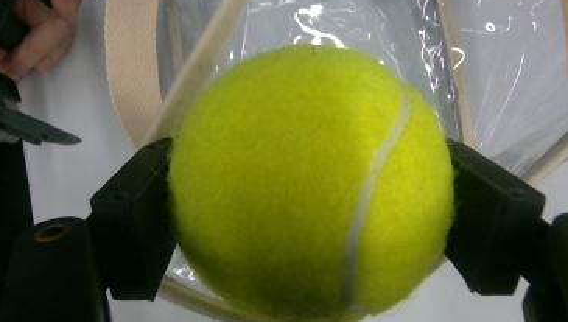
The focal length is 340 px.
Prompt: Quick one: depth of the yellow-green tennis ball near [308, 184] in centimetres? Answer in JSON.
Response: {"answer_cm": 6.3}

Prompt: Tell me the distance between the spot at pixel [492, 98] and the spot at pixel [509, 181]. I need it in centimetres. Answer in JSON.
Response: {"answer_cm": 27.1}

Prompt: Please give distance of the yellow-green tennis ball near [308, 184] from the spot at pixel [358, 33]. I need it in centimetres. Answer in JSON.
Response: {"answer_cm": 27.3}

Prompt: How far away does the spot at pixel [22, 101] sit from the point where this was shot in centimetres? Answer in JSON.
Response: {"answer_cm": 29.1}

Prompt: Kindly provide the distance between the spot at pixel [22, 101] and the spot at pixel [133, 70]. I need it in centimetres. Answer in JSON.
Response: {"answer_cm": 20.6}

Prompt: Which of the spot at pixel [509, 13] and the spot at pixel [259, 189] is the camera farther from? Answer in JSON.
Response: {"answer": "spot at pixel [509, 13]"}

